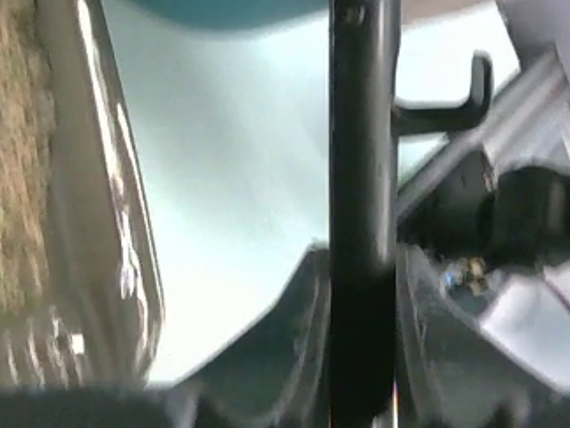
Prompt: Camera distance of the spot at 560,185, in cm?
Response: 50.4 cm

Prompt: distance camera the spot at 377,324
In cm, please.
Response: 12.0 cm

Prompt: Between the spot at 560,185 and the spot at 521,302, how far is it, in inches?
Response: 9.0 in

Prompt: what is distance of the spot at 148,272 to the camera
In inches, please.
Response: 14.6 in

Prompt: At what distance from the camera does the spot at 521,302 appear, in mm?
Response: 700 mm

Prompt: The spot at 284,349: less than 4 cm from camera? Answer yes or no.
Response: no

